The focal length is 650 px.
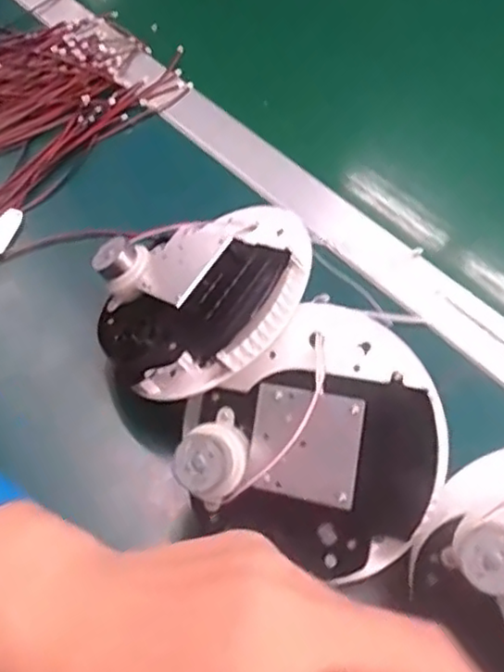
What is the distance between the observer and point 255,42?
96.4 cm

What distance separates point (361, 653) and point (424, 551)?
154mm

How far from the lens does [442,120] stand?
115.1cm

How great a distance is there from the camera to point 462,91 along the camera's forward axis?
1106 mm

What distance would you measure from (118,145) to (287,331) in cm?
23.6

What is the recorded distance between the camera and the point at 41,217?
0.44m

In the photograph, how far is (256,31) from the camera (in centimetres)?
95.3

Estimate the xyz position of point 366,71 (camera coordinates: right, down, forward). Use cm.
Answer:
(19.9, -45.9, 111.2)

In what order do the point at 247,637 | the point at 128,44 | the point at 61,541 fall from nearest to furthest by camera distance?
the point at 247,637, the point at 61,541, the point at 128,44

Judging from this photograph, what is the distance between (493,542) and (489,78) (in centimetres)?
101.2

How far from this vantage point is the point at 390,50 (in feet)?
3.52

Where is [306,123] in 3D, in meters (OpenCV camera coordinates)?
(0.098, -0.383, 1.156)

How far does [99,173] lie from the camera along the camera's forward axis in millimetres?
463

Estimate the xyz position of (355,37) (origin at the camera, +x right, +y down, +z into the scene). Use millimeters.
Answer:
(171, -493, 1050)

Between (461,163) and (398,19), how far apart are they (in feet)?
0.93

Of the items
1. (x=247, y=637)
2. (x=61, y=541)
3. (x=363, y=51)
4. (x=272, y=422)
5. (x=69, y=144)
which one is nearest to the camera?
(x=247, y=637)

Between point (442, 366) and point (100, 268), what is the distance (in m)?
0.21

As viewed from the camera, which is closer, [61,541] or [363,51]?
[61,541]

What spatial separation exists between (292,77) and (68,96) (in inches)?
26.71

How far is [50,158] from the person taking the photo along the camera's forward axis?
45.3 centimetres

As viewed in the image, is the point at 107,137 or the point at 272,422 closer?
the point at 272,422

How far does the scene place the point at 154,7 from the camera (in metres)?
0.81

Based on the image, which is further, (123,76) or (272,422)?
(123,76)
